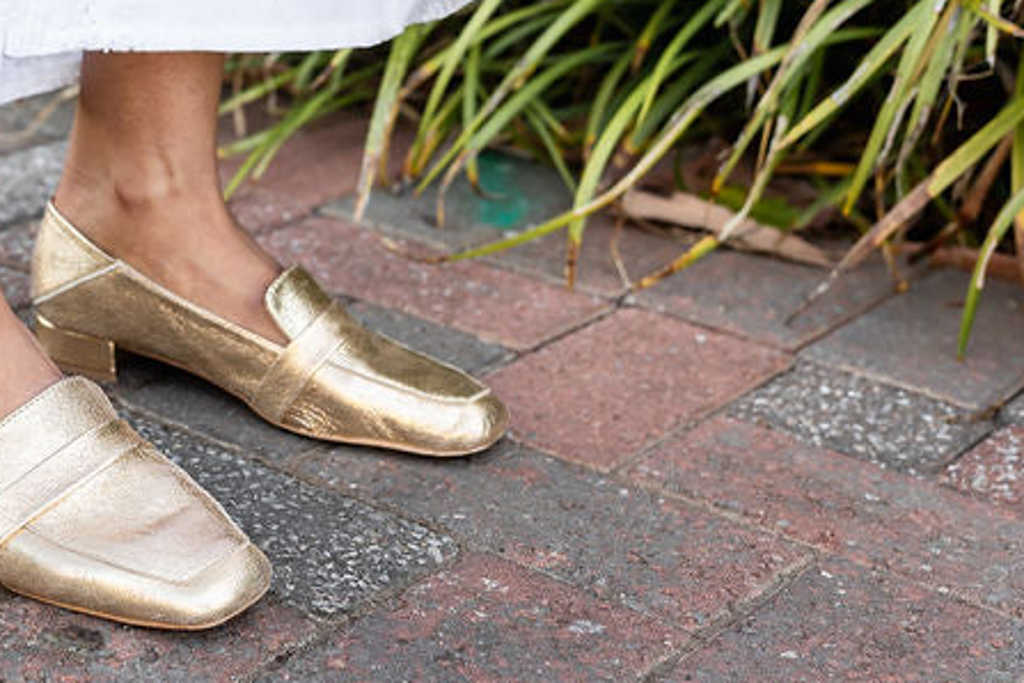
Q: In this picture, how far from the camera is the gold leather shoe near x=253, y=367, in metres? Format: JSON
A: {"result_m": 1.33}
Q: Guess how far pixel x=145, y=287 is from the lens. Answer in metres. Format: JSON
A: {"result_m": 1.35}
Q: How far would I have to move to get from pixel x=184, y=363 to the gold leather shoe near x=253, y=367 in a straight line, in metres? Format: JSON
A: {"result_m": 0.04}
